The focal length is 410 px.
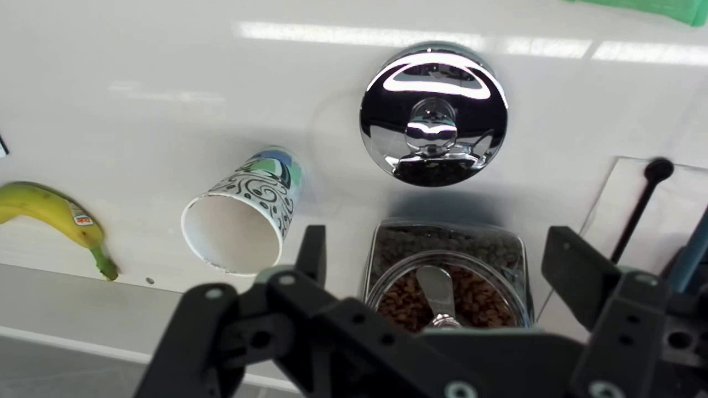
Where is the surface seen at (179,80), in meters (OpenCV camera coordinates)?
(-0.175, -0.118, 0.399)

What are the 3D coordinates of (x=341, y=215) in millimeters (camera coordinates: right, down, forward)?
(-18, 17, 451)

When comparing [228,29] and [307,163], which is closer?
[228,29]

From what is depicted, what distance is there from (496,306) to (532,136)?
6.07 inches

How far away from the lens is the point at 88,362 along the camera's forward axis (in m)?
0.51

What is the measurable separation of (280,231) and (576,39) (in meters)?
0.28

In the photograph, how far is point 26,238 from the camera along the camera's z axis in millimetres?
585

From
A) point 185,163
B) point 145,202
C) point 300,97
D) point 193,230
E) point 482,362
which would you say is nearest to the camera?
point 482,362

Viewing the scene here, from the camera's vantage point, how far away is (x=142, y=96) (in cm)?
41.6

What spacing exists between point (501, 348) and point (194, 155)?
0.42 metres

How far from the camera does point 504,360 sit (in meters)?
0.09

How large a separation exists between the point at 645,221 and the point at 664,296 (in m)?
0.34

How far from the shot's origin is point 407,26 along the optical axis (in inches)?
13.03

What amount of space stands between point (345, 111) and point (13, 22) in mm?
340

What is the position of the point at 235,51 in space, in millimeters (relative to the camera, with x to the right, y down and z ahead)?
(-111, -137, 371)

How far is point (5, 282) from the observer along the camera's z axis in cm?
60.9

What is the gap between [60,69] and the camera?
41.8cm

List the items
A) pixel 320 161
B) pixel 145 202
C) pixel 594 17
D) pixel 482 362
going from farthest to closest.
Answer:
pixel 145 202
pixel 320 161
pixel 594 17
pixel 482 362

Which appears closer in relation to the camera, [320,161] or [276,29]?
[276,29]

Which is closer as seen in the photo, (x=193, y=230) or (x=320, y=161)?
(x=193, y=230)

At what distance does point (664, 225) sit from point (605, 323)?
1.225ft

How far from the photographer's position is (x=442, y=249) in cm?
33.1

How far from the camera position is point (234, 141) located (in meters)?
0.42
